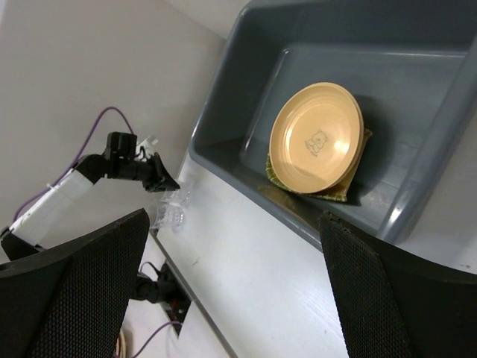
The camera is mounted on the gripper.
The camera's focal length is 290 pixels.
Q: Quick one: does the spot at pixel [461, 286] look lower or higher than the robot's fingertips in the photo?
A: In the photo, the spot at pixel [461, 286] appears lower than the robot's fingertips.
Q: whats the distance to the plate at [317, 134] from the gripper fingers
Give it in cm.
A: The gap is 43.0 cm.
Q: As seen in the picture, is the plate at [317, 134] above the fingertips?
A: Yes.
